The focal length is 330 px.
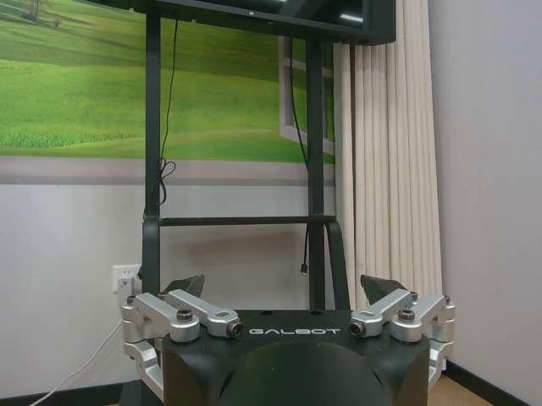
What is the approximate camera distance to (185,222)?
31.51 inches

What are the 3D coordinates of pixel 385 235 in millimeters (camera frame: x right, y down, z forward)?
(402, 101, 1119)

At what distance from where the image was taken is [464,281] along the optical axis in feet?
3.636

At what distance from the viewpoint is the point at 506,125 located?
0.966 meters

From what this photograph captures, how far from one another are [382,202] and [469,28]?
2.080ft

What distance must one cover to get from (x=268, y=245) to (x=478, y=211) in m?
0.694

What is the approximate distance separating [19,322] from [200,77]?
0.938 meters

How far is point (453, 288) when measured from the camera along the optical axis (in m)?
1.148

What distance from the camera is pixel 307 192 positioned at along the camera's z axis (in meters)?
1.121

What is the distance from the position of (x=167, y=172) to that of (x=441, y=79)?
101.5 cm

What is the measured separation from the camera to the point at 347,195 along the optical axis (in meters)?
1.100

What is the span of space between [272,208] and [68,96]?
28.88 inches

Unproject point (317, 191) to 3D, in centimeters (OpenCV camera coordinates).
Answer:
(16.5, -4.7, 109.0)

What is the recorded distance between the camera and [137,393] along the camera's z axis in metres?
0.921

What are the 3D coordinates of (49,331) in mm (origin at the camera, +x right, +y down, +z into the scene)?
(-653, 379, 981)

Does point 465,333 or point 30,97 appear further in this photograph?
point 465,333

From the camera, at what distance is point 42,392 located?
973 millimetres

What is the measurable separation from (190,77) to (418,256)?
991 mm

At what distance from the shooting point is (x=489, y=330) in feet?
3.372

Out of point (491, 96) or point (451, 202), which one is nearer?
point (491, 96)
